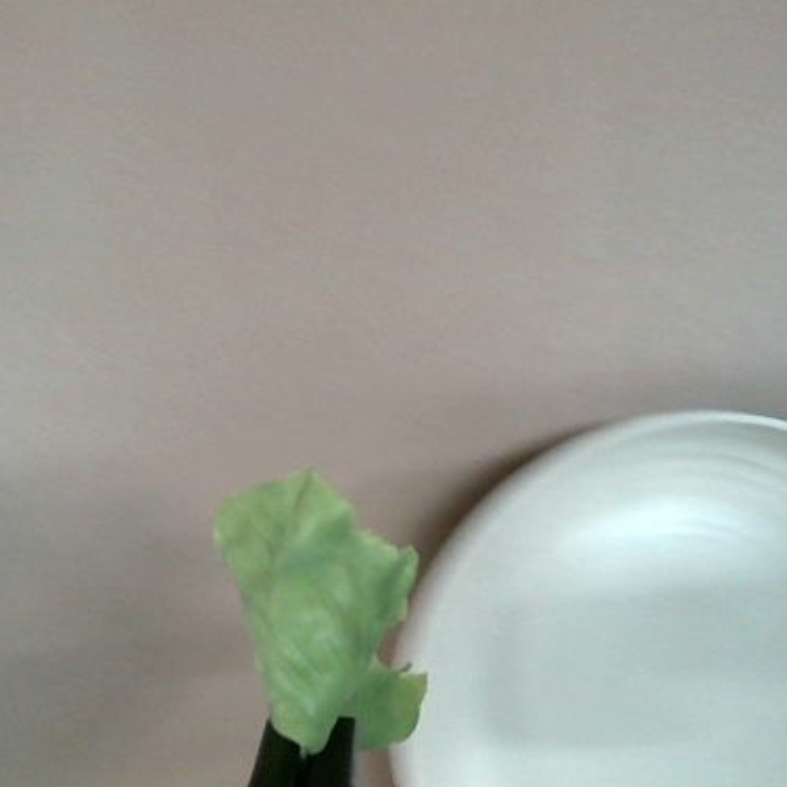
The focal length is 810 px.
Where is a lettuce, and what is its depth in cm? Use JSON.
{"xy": [324, 587], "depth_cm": 15.0}
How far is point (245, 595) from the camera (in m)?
0.155
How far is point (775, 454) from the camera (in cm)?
25.6
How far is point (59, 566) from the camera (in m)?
0.271
